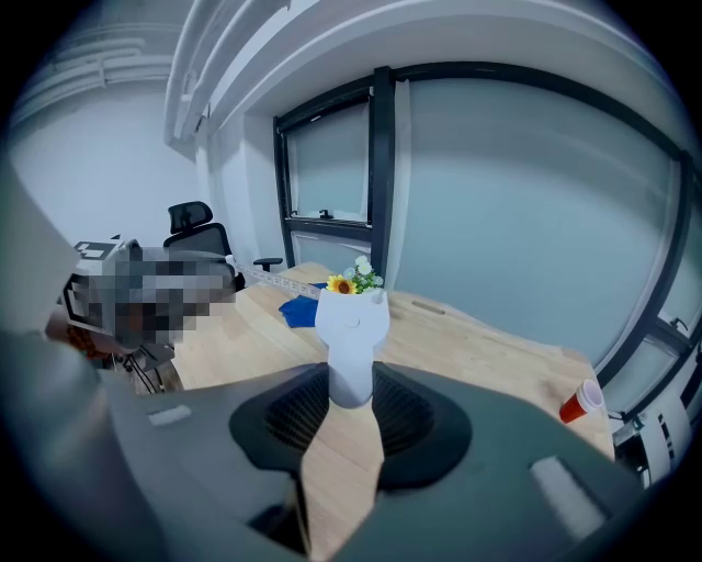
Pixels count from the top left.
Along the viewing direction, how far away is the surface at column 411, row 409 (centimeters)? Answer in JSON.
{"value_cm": 6.5}
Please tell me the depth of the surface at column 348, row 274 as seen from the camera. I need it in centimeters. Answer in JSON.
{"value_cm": 42.9}
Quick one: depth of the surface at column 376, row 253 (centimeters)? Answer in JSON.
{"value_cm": 91.1}
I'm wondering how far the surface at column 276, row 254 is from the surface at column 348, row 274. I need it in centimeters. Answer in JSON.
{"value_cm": 119.1}
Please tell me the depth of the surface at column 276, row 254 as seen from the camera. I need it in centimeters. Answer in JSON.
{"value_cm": 139.7}
